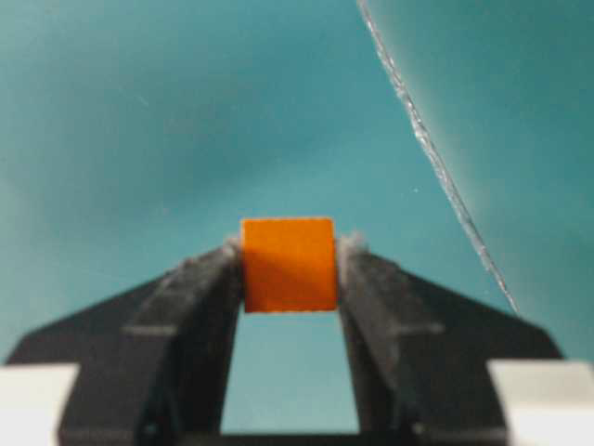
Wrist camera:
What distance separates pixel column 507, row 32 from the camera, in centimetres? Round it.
32 centimeters.

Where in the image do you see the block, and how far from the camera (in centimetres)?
column 289, row 264, 15 centimeters

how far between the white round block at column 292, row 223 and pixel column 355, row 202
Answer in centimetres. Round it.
Can't see any white round block.

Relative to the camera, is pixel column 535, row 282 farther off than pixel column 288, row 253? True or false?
True.

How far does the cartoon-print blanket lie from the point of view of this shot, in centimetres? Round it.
Not found.

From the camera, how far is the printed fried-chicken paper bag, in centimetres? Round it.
Printed fried-chicken paper bag not visible.

